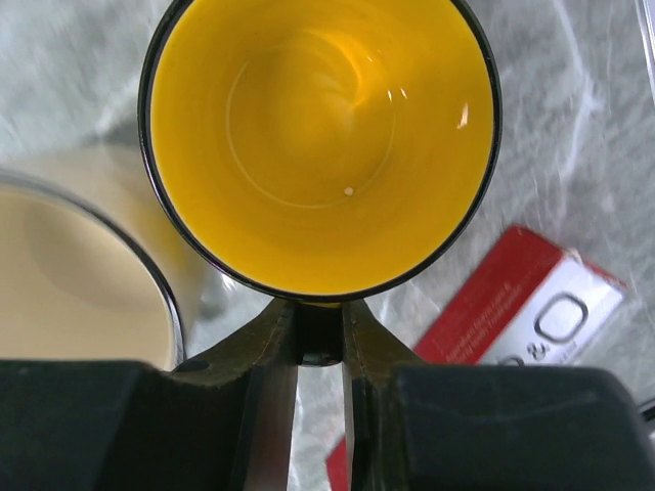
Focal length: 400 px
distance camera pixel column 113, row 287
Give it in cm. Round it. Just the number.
19
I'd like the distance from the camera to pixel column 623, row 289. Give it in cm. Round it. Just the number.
19
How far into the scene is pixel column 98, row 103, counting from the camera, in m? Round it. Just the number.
0.16
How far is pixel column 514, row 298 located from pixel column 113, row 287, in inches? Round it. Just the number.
7
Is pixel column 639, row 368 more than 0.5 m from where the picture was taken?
no
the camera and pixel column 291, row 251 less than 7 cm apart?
no
